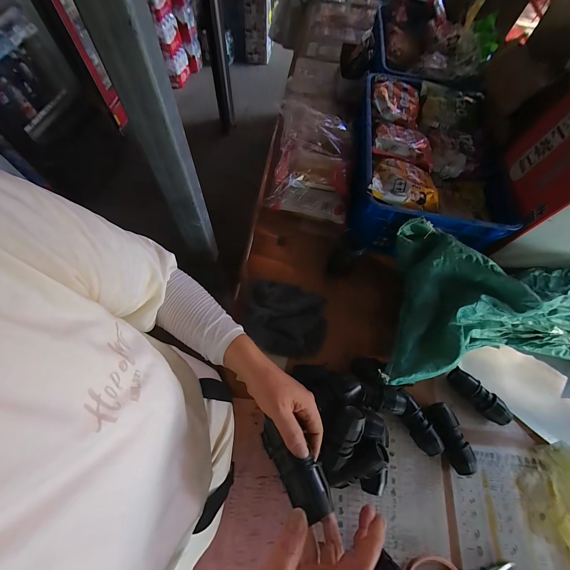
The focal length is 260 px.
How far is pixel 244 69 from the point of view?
1.54 meters

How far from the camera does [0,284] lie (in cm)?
15.7

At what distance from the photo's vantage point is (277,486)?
460mm

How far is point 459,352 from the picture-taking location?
46.9cm

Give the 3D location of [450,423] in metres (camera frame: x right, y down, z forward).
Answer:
(0.306, 0.255, 0.481)

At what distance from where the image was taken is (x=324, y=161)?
26.33 inches

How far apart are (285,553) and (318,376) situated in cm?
25.5

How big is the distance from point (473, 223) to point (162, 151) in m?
0.61

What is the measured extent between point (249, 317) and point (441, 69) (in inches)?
36.62

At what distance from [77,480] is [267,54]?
5.715 ft

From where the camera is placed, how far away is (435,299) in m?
0.53

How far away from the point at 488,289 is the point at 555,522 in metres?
0.43

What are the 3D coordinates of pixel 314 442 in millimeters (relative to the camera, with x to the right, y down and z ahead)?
(36, 189, 315)

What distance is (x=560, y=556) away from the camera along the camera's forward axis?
1.490 ft

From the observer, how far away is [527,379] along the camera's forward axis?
575mm

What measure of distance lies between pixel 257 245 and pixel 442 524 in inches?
26.18

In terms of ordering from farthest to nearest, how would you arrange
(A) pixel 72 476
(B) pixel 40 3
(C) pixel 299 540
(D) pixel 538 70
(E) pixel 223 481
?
(B) pixel 40 3, (D) pixel 538 70, (E) pixel 223 481, (C) pixel 299 540, (A) pixel 72 476

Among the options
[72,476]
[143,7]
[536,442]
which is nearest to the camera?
[72,476]

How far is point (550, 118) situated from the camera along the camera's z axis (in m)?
0.54

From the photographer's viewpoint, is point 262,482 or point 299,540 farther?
point 262,482

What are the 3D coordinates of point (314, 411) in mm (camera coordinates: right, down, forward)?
(36, 155, 319)

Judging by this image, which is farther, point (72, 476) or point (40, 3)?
point (40, 3)

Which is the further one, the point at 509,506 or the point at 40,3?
the point at 40,3
